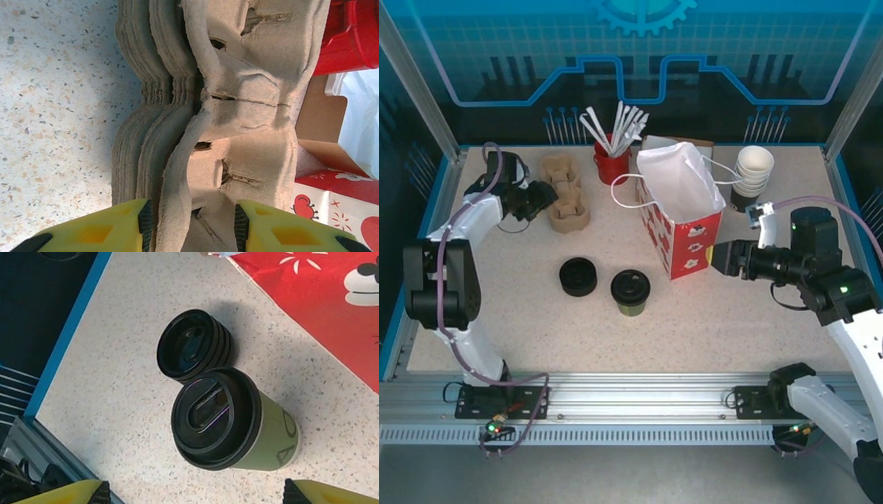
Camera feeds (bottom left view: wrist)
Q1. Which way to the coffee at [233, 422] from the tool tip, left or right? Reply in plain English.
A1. Right, judging by the image.

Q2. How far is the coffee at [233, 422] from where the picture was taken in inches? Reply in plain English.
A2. The coffee at [233, 422] sits about 11.5 in away.

